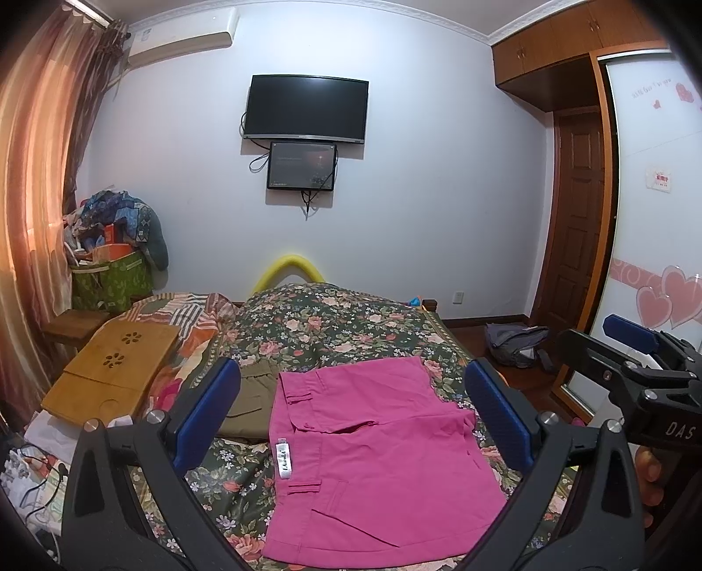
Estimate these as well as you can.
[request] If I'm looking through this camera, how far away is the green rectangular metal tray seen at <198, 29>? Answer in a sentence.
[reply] I don't see the green rectangular metal tray anywhere in the frame.
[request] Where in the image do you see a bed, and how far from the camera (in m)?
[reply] <351, 333>, 0.76m
